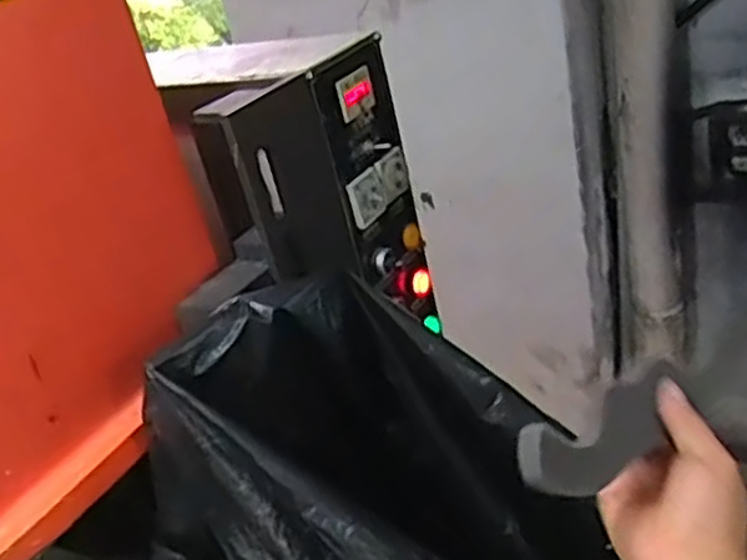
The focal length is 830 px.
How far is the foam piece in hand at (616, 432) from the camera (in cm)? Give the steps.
Edges: (517, 462), (680, 379)
Actual span ≈ 10.6 cm
Span in the image = sqrt((680 - 517)^2 + (462 - 379)^2) = 183 px
Distance = focal length * actual span / span in the image = 830 * 10.6 / 183 = 48.1 cm
